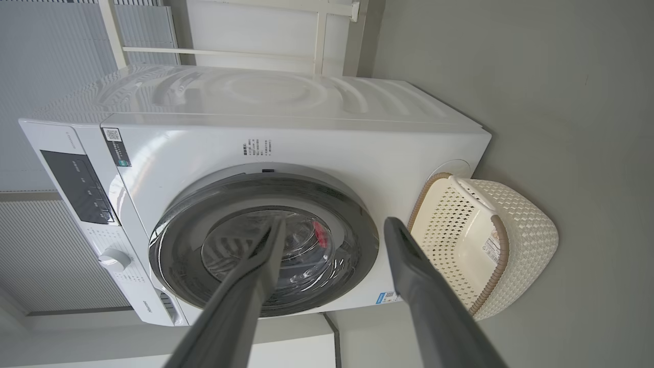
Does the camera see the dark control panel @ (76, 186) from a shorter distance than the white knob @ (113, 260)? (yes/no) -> Yes.
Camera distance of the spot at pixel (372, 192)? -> 53.7 centimetres.
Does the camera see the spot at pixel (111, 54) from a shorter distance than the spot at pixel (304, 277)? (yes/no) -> No.
